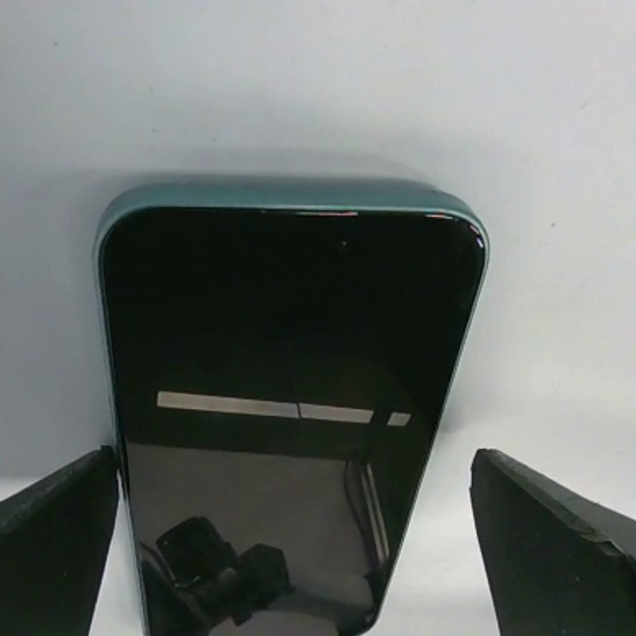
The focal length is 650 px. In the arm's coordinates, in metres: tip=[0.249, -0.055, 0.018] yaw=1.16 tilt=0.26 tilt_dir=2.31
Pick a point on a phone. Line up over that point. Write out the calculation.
Phone: at (286, 316)
Spot straight below the gripper: (294, 466)
Error right in the picture ≈ -0.001 m
Error up in the picture ≈ 0.043 m
Picture right, in the arm's axes = (cos(yaw), sin(yaw)) = (cos(1.16), sin(1.16)) = (0.399, 0.917)
Picture up, in the arm's axes = (-sin(yaw), cos(yaw)) = (-0.917, 0.399)
Move = error right * picture right + error up * picture up = -0.001 * (0.399, 0.917) + 0.043 * (-0.917, 0.399) = (-0.040, 0.016) m
New position = tip + move = (0.249, -0.055) + (-0.040, 0.016) = (0.209, -0.039) m
Length of the move = sqrt((-0.040)^2 + 0.016^2) = 0.043 m
Lined up before the move (within 0.02 m)? 0.043 >= 0.02, so no
